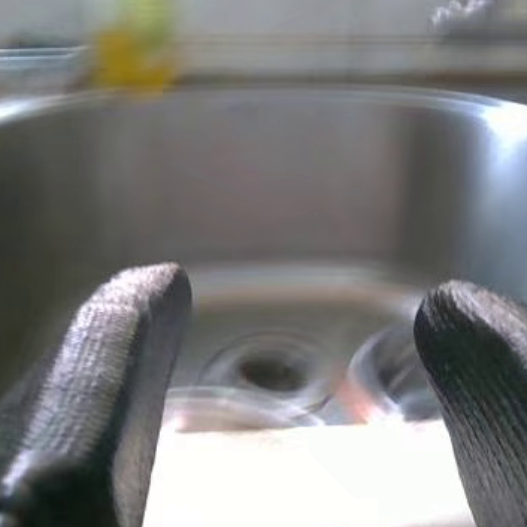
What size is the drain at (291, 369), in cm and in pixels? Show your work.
Actual size ≈ 9.9 cm
Edge pixels: (219, 351), (331, 379)
Size in pixels = √((331 - 219)² + (379 - 351)²) = 115 px
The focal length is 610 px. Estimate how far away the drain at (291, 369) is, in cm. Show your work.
Depth = focal length · actual size / size in pixels = 610 · 9.9 / 115 = 52.5 cm
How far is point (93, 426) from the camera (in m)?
0.060
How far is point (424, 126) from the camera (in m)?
0.542
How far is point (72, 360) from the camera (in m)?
0.066
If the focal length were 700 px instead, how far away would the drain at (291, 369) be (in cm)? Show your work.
Depth = focal length · actual size / size in pixels = 700 · 9.9 / 115 = 60.3 cm
